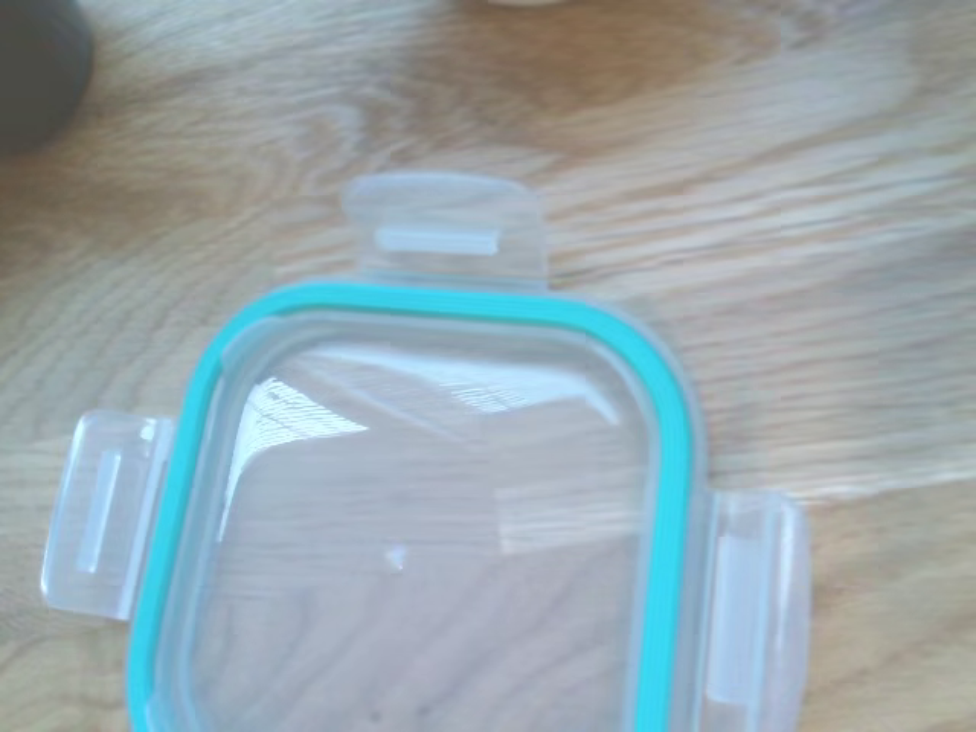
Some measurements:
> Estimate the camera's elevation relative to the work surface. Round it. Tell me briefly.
The camera is at 8 in.
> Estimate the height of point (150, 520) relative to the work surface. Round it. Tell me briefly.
It's 0 in up.
